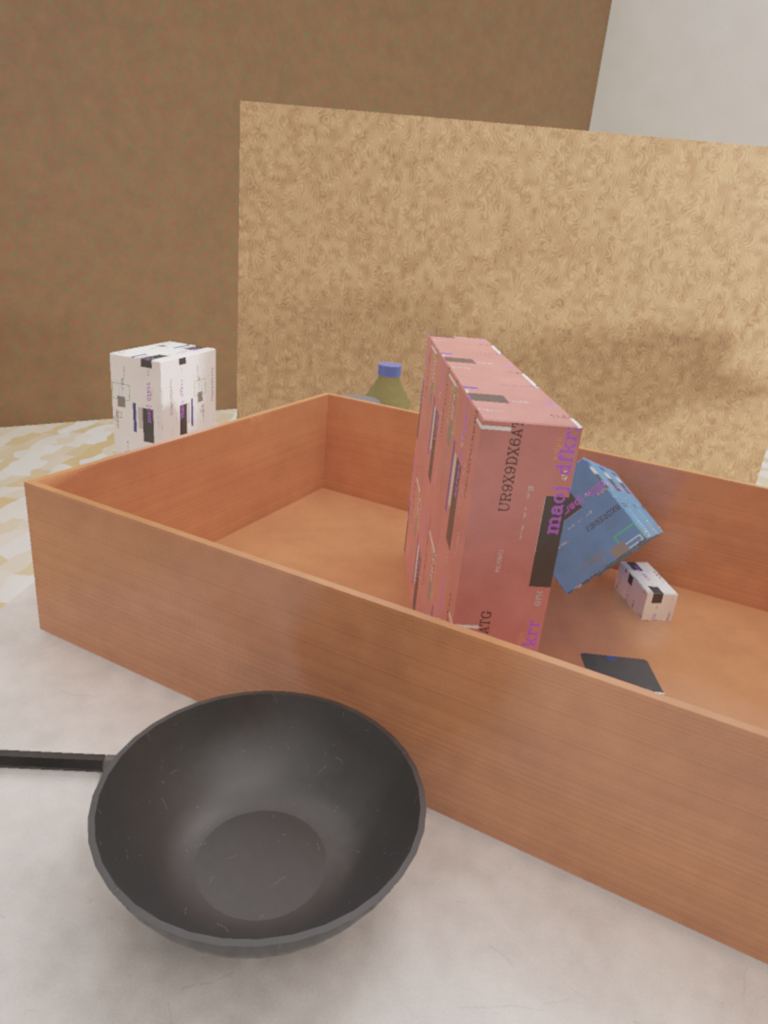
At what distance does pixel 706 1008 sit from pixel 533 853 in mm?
99

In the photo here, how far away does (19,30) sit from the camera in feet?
8.187

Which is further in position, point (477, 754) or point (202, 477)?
point (202, 477)

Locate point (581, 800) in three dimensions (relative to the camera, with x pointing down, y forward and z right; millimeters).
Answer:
(146, 358, 100)

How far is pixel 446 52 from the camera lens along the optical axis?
3509mm

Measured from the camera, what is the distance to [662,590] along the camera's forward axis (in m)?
0.625

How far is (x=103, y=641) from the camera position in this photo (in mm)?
506

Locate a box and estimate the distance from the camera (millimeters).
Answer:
(486, 492), 379 millimeters

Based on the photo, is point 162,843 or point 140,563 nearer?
point 162,843

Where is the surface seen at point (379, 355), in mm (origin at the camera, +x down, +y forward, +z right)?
(-249, 1124, -7)

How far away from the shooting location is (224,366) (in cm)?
340.6

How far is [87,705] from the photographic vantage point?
0.466m

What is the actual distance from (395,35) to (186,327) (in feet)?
5.572

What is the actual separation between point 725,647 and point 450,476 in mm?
319

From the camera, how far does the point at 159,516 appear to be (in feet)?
2.029

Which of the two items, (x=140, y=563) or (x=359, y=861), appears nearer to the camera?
(x=359, y=861)

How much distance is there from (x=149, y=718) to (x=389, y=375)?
21.36 inches

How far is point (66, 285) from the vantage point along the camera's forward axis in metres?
2.874
